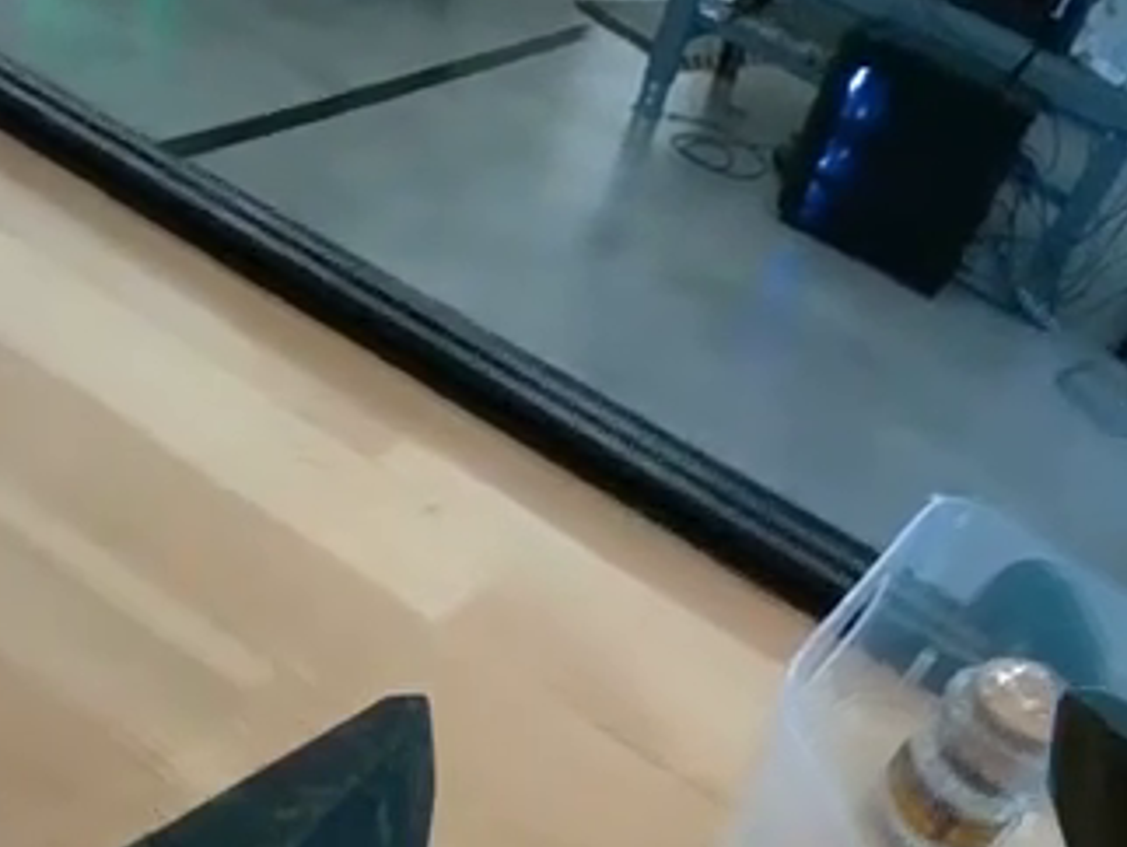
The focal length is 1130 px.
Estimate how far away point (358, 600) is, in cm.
35.9
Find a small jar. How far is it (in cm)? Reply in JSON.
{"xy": [964, 782], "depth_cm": 32.7}
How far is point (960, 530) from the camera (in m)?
0.379
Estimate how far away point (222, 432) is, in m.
0.396
